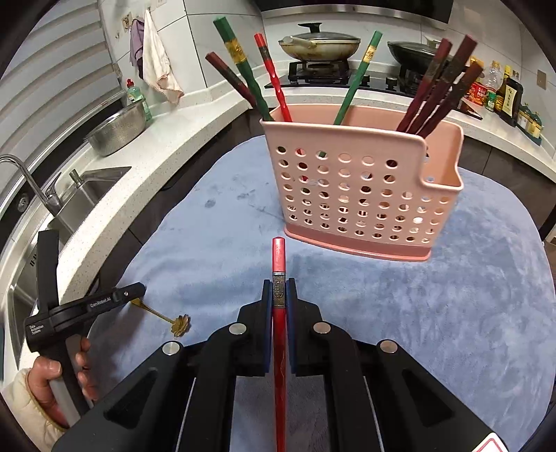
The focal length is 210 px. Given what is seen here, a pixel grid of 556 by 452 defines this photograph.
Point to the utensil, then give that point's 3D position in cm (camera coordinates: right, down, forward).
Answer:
[163,316], at (-13.5, 9.8, 21.3)

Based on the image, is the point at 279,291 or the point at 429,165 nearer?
the point at 279,291

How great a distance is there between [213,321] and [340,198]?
0.177m

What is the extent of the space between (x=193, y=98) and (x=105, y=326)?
72.9 centimetres

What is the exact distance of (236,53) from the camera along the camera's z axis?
0.105m

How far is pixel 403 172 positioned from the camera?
144 mm

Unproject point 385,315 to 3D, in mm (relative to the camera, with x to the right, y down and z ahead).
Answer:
(103, 79, 179)

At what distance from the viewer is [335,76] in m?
0.612

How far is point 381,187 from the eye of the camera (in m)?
0.162

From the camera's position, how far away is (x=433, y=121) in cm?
10.3

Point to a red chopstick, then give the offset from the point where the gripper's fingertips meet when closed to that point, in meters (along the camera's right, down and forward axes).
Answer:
[279,257], offset (-0.001, -0.022, -0.004)

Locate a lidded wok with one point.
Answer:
(320, 43)

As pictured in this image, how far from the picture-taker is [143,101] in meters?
0.526

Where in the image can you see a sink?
[87, 198]

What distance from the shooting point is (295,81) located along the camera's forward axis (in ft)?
2.007

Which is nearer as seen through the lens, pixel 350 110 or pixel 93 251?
pixel 350 110

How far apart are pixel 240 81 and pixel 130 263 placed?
1.005ft

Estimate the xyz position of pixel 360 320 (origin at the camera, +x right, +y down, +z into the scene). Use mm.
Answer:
(78, 83, 183)

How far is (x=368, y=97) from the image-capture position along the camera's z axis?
1.524 ft

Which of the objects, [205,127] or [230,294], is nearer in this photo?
[230,294]

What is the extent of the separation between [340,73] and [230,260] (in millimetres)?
791

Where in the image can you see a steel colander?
(118, 129)
